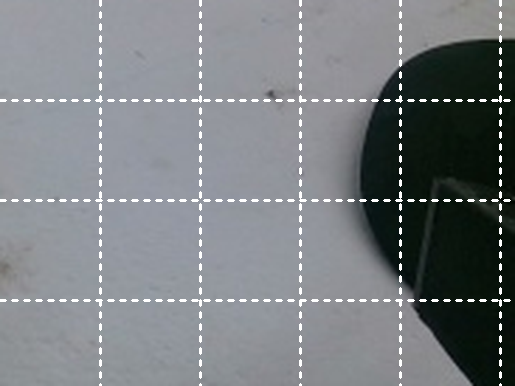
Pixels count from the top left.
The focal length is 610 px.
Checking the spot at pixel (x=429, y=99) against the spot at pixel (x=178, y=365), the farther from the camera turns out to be the spot at pixel (x=429, y=99).
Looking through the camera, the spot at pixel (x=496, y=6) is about thirty-four centimetres away.
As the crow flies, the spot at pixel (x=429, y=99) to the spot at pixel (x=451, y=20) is nine centimetres.
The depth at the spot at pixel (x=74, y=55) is twenty-five centimetres.
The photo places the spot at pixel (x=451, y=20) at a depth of thirty-two centimetres.
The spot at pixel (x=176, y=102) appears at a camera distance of twenty-four centimetres.
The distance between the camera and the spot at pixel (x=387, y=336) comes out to eighteen centimetres.
